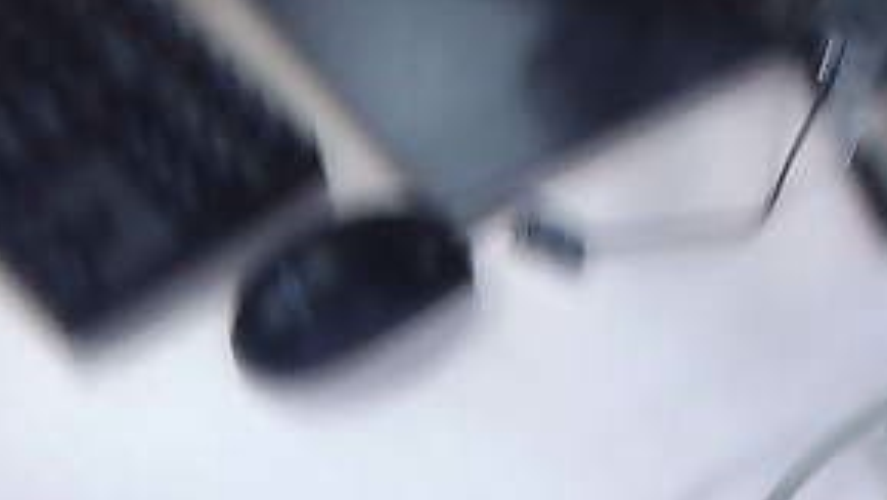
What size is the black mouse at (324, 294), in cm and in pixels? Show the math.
Actual size ~ 10.8 cm
Endpoints: (235, 339), (455, 229)
Apparent size = sqrt((455 - 235)**2 + (339 - 229)**2) = 246 px
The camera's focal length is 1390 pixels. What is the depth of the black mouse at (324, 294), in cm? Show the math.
Depth = focal length * actual size / apparent size = 1390 * 10.8 / 246 = 61.0 cm
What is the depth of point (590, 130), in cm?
68.1
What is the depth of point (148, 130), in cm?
62.0
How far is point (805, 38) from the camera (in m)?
0.727
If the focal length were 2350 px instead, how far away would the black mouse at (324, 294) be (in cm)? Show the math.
Depth = focal length * actual size / apparent size = 2350 * 10.8 / 246 = 103.2 cm
